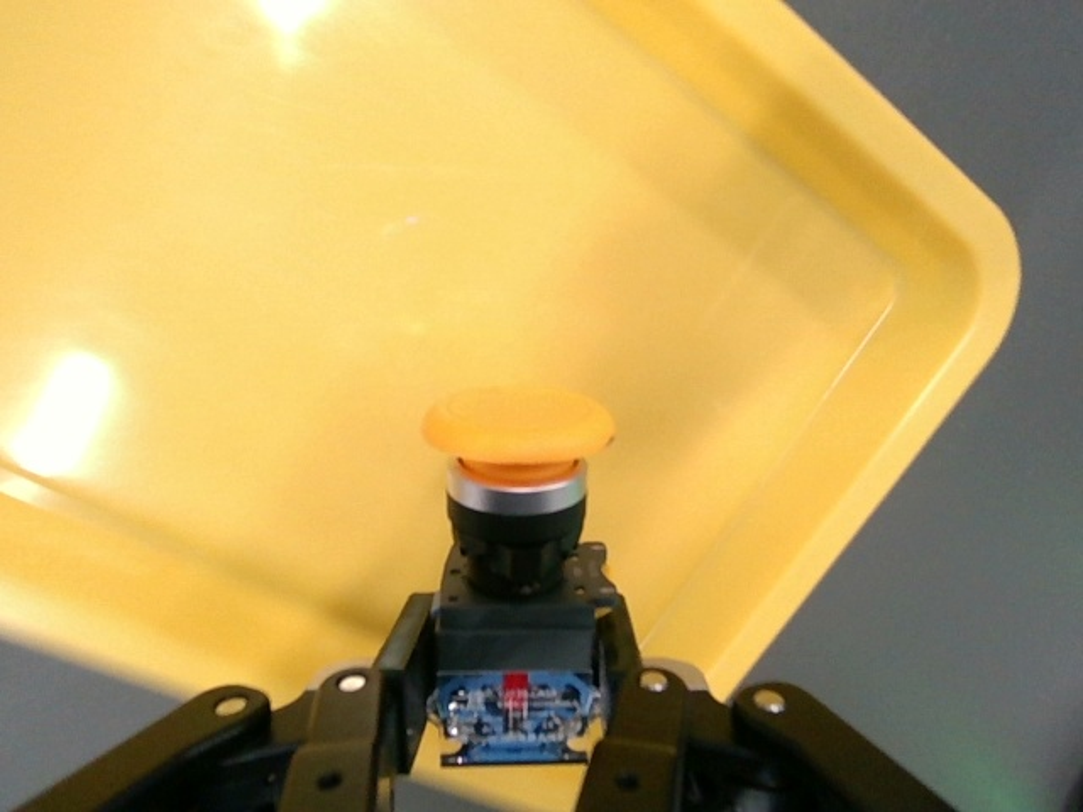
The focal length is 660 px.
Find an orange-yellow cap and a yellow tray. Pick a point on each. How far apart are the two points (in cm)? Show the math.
Orange-yellow cap: pixel (510, 432), depth ≈ 13.2 cm
Yellow tray: pixel (295, 220), depth ≈ 19.4 cm
Offset across the image ≈ 9.1 cm
Depth offset = 19.4 − 13.2 = 6.2 cm
Total distance = √(offset across the image² + depth offset²) = √(9.1² + 6.2²) = 11.0 cm
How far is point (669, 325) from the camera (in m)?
0.224
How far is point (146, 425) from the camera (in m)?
0.204
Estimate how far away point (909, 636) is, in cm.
28.6
